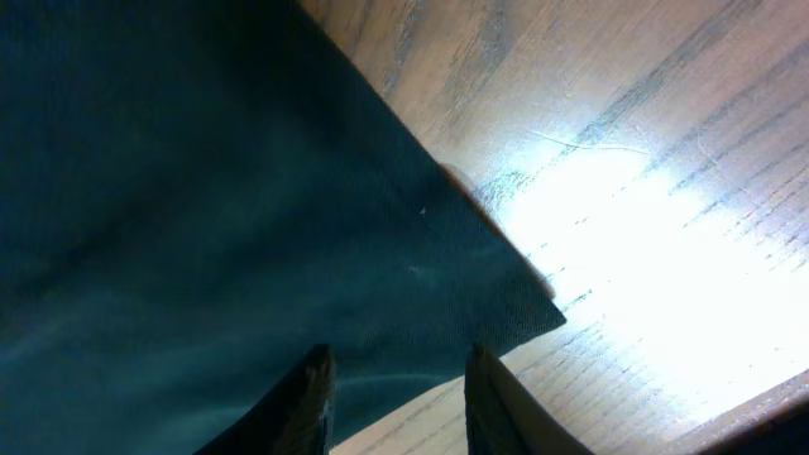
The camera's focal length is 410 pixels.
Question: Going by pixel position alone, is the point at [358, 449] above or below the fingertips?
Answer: In the photo, the point at [358, 449] is below the fingertips.

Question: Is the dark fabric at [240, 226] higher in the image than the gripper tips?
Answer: Yes.

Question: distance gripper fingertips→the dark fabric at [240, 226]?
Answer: The dark fabric at [240, 226] lies roughly 0.088 meters from the fingertips.

